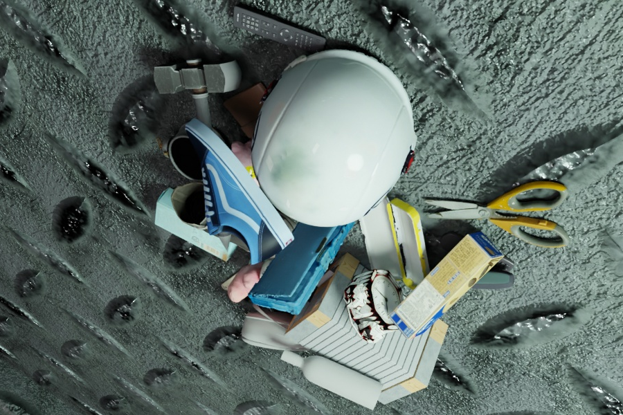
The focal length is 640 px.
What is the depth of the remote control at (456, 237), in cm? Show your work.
Opposite edges: (438, 239), (514, 263)
Physical span parallel to the image plane ≈ 13.1 cm
Span in pixels = √((514 - 438)² + (263 - 239)²) = 80 px
Distance from the camera = focal length · physical span / span in pixels = 640 · 13.1 / 80 = 104.8 cm
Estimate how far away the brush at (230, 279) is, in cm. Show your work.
Opposite edges: (221, 286), (268, 265)
Physical span parallel to the image plane ≈ 11.3 cm
Span in pixels = √((268 - 221)² + (286 - 265)²) = 51 px
Distance from the camera = focal length · physical span / span in pixels = 640 · 11.3 / 51 = 141.8 cm
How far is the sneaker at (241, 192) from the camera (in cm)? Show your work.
Opposite edges: (186, 122), (281, 250)
Physical span parallel to the image plane ≈ 23.6 cm
Span in pixels = √((281 - 186)² + (250 - 122)²) = 159 px
Distance from the camera = focal length · physical span / span in pixels = 640 · 23.6 / 159 = 95.0 cm
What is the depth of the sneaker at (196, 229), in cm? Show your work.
Opposite edges: (170, 188), (222, 261)
Physical span parallel to the image plane ≈ 16.2 cm
Span in pixels = √((222 - 170)² + (261 - 188)²) = 90 px
Distance from the camera = focal length · physical span / span in pixels = 640 · 16.2 / 90 = 115.2 cm
